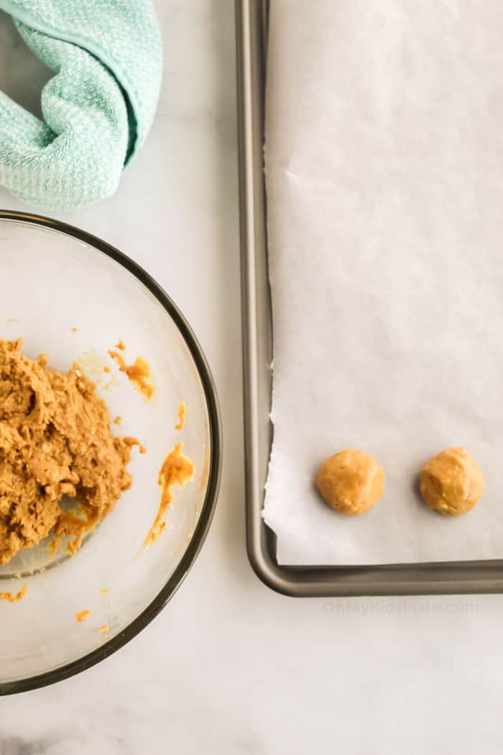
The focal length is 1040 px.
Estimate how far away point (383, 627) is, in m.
0.513
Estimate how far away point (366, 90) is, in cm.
54.2
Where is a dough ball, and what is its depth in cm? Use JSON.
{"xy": [452, 482], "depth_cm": 50.1}
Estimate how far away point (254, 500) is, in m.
0.508
